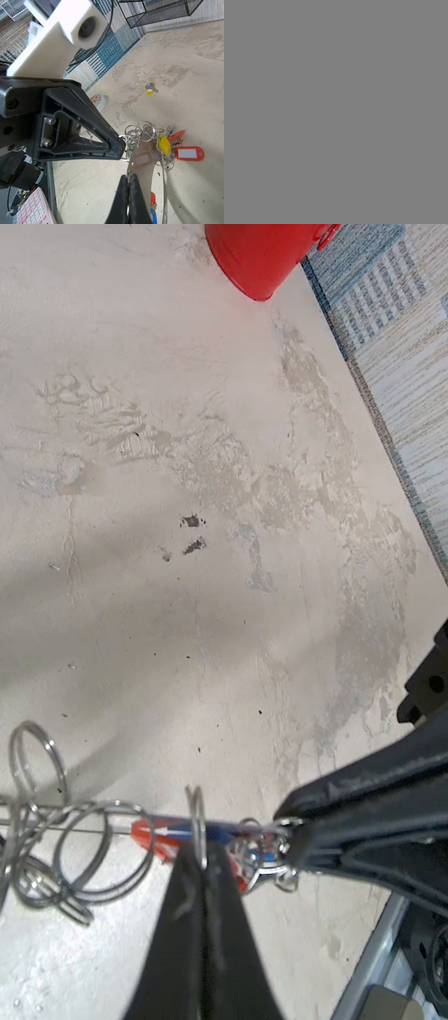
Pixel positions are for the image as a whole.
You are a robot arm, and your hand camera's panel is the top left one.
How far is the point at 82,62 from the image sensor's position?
67.3 cm

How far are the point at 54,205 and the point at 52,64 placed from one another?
1.122 ft

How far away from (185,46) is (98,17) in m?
0.42

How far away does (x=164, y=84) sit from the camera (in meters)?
0.35

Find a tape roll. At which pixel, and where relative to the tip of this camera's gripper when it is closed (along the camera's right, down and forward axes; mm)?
(99, 100), offset (-53, -90, 377)

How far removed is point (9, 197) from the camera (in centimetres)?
46.5

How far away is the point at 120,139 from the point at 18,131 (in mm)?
83

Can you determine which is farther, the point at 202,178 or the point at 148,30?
the point at 148,30

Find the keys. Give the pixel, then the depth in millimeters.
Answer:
(150, 89), 373 millimeters

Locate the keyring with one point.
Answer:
(143, 174)

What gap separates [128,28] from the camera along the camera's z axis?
0.71 metres

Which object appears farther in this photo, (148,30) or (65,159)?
(148,30)

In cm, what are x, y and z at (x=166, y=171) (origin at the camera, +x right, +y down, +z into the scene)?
(9.9, 10.0, 21.6)

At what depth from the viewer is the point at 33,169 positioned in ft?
1.37

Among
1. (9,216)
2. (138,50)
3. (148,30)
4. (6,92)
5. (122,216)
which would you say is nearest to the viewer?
(122,216)

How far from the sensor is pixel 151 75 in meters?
0.42

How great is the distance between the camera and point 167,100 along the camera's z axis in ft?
1.02

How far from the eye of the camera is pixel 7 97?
89 millimetres

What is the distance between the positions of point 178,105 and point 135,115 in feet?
0.38

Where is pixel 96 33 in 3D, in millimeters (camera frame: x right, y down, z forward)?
(-13, -67, 117)
